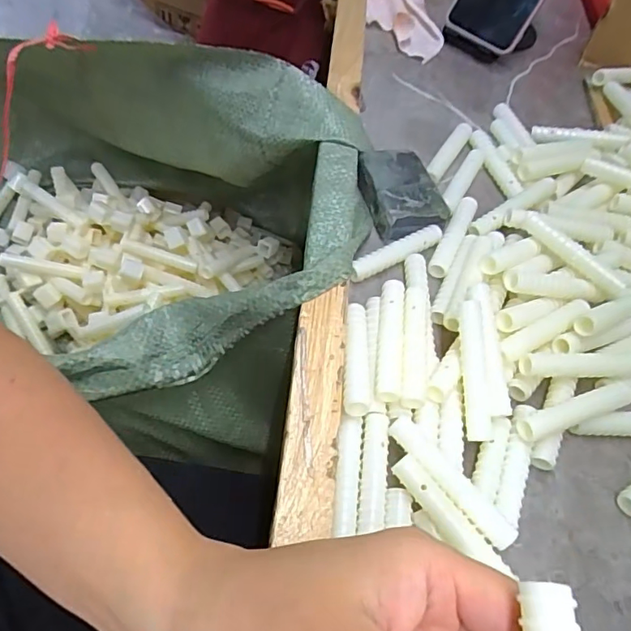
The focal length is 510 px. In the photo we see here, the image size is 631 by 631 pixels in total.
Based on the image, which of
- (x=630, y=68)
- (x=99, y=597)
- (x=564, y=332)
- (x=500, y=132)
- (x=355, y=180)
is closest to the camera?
(x=99, y=597)

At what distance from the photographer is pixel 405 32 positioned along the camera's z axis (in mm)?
511

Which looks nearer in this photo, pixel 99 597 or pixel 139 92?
pixel 99 597

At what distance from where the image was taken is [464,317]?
0.982 feet

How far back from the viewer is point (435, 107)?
470 millimetres

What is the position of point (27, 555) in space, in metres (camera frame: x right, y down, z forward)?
(-0.110, 0.092, 0.196)

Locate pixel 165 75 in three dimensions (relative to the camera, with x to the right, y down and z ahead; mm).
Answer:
(-131, -209, 445)

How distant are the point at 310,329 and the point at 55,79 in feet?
1.385

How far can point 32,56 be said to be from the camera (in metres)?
0.493

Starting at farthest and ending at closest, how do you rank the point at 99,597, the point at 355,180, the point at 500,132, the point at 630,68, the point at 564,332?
the point at 630,68
the point at 500,132
the point at 355,180
the point at 564,332
the point at 99,597

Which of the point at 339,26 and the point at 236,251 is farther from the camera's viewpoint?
the point at 236,251

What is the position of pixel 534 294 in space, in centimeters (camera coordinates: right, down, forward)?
(14.5, -1.4, 33.8)

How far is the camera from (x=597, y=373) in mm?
318

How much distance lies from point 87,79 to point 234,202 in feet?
0.932

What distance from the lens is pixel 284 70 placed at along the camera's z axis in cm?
39.6

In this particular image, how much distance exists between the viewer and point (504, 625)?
5.86 inches

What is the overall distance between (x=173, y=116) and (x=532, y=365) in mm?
404

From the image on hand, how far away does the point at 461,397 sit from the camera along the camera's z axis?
0.297m

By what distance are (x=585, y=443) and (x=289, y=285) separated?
0.673ft

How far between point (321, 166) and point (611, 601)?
316mm

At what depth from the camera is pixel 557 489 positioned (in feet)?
0.970

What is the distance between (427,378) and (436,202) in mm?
148

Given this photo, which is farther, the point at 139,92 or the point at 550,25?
the point at 550,25
